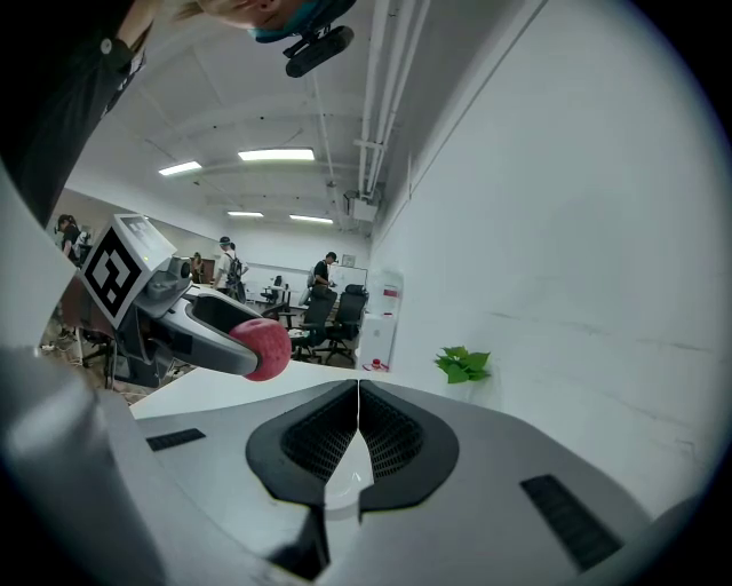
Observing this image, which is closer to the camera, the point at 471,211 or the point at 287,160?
the point at 471,211

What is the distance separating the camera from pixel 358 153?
2690mm

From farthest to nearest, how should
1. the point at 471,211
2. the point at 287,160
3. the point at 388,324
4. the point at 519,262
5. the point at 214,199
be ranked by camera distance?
1. the point at 214,199
2. the point at 287,160
3. the point at 388,324
4. the point at 471,211
5. the point at 519,262

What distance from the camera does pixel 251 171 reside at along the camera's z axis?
116.13 inches

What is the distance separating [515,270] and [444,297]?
0.428m

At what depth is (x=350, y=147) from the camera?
252.8 centimetres

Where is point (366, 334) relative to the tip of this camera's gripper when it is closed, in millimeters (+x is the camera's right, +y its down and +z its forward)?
(33, 330, 1483)

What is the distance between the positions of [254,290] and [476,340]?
533.5 centimetres

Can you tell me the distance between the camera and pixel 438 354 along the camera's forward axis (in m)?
0.786

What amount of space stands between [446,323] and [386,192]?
3407 millimetres

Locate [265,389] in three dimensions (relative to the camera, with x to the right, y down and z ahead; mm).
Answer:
(-288, 282, 429)

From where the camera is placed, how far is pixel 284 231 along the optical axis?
14.933ft

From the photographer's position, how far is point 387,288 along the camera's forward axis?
1.628 metres

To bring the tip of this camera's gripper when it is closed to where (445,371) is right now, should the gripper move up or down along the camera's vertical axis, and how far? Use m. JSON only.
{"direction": "down", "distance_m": 0.191}

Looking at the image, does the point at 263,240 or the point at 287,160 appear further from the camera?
the point at 263,240

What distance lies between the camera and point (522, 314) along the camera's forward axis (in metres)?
0.371

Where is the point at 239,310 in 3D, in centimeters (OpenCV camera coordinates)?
(-16.5, 2.2, 20.0)

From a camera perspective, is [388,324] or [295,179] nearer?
[388,324]

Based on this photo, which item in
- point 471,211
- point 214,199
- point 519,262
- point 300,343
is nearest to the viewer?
point 519,262

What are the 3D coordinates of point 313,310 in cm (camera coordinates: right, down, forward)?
(-64.6, 21.6, 217.5)

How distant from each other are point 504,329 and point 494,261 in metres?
0.234

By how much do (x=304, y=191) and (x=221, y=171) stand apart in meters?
2.163

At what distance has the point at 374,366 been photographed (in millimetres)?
1421

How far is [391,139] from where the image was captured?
221.3 cm

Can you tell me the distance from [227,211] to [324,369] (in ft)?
21.130

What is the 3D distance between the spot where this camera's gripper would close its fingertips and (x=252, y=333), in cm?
11.9

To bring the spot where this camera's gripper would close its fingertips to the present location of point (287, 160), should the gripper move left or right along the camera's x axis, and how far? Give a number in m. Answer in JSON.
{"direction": "left", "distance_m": 1.546}
